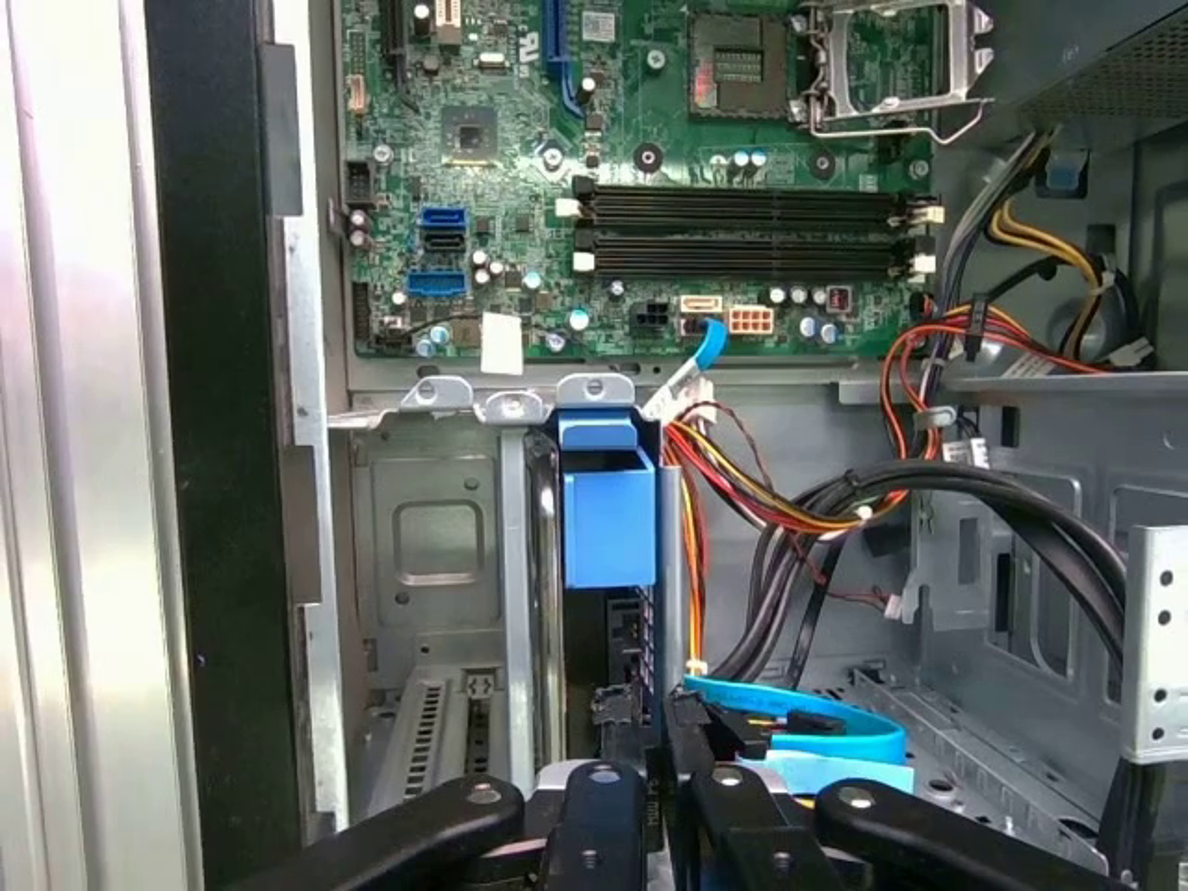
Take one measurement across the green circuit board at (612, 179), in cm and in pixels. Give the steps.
Physical span ≈ 24.5 cm
Edge pixels: (344, 179), (929, 179)
Span in pixels = 929 − 344 = 585 px
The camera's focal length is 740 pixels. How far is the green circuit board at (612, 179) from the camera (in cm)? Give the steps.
Depth = focal length × physical span / span in pixels = 740 × 24.5 / 585 = 31.0 cm
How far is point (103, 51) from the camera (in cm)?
28.4
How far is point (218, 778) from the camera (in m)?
0.14
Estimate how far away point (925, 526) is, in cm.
28.5
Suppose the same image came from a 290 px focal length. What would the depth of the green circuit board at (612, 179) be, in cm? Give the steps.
Depth = focal length × physical span / span in pixels = 290 × 24.5 / 585 = 12.1 cm
